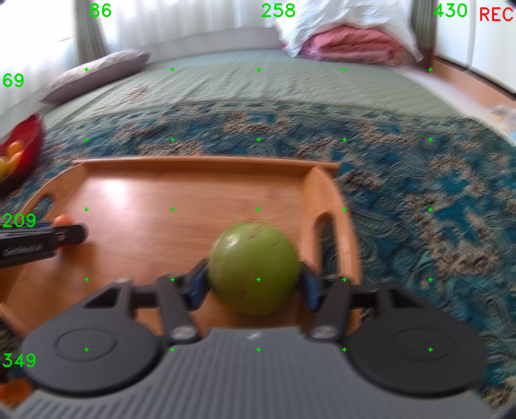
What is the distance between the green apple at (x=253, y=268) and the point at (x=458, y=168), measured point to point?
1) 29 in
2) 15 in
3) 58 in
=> 2
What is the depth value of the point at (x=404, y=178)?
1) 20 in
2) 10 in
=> 2
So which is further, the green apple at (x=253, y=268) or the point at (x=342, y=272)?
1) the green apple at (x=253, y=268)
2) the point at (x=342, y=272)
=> 2
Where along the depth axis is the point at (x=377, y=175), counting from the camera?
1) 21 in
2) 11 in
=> 2
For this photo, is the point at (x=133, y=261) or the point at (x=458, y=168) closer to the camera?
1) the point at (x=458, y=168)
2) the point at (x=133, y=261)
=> 2
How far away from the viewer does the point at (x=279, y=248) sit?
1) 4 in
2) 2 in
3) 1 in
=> 1
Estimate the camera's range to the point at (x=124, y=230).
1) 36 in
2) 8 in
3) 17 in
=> 2
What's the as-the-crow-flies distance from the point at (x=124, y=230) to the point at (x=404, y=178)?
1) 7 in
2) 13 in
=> 2
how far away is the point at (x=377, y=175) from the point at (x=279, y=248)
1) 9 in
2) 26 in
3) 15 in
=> 1
